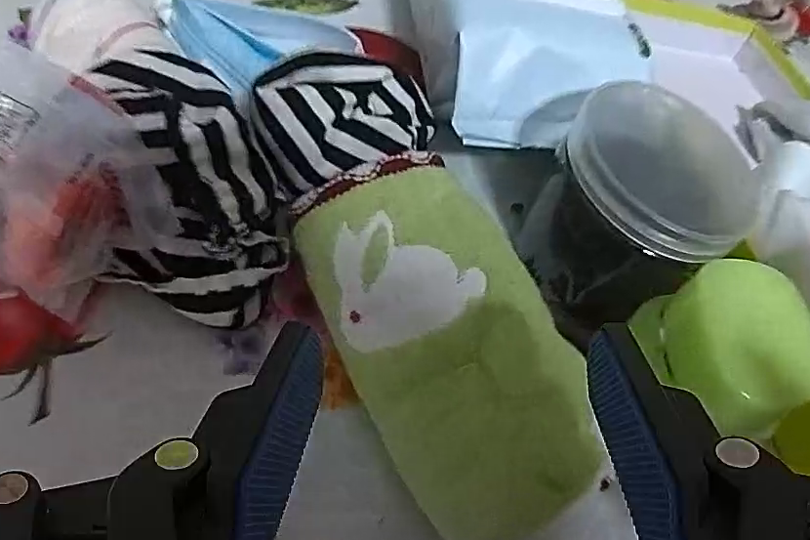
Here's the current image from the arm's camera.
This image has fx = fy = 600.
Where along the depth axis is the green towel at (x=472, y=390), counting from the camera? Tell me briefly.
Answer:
147 mm or so.
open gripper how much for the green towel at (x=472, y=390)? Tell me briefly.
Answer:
The green towel at (x=472, y=390): about 56 mm.
